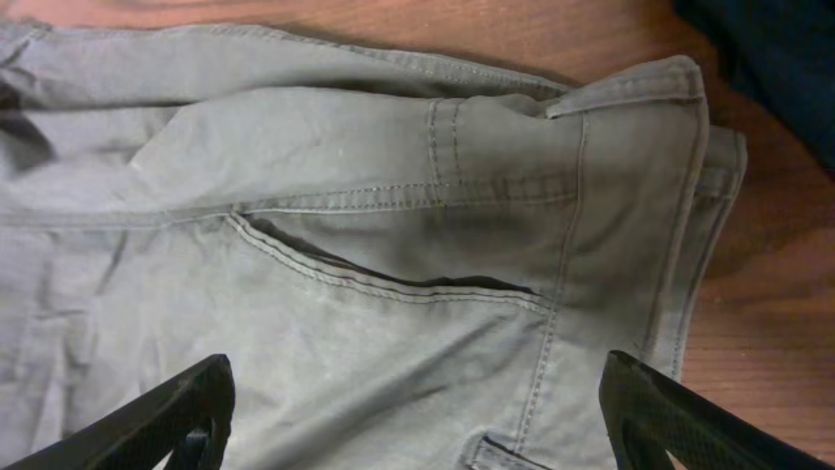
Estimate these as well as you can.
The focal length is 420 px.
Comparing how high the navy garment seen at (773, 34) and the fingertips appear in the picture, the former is higher.
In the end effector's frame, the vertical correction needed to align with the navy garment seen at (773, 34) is 7.3 centimeters up.
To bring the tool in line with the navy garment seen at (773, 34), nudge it right.
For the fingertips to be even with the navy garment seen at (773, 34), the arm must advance 10.4 centimeters.
